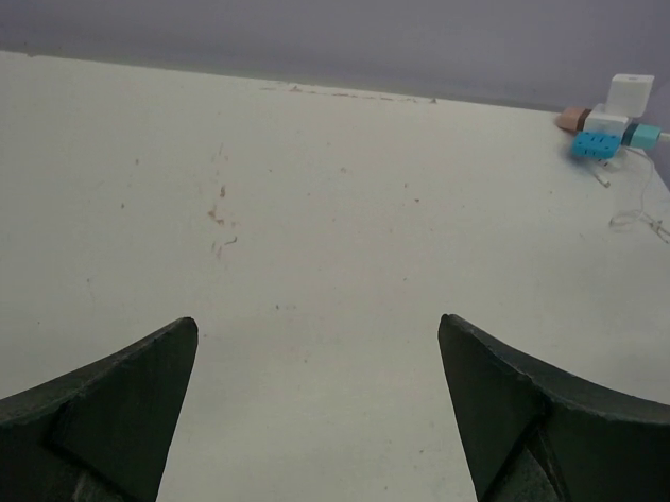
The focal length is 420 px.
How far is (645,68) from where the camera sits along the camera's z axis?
75.2cm

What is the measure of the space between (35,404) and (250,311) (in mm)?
354

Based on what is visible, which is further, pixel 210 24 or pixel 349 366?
pixel 210 24

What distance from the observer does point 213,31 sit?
56.0cm

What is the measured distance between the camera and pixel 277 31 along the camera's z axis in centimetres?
57.3

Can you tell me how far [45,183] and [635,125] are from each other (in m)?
0.85

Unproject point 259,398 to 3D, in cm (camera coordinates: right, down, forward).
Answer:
(-7.1, 13.9, 38.8)

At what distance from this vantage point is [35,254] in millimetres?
397

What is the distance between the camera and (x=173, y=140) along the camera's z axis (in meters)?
0.50

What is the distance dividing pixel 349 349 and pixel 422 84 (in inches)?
18.88

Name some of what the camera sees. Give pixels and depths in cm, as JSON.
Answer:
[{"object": "socket", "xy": [607, 122], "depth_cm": 67.2}]

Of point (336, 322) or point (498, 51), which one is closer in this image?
point (336, 322)

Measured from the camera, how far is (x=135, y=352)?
10.7cm

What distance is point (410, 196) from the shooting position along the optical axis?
562 mm

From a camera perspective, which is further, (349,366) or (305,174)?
(305,174)

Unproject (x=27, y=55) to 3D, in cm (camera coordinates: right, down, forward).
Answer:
(-37.6, -23.9, 50.8)

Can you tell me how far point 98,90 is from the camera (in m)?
0.51
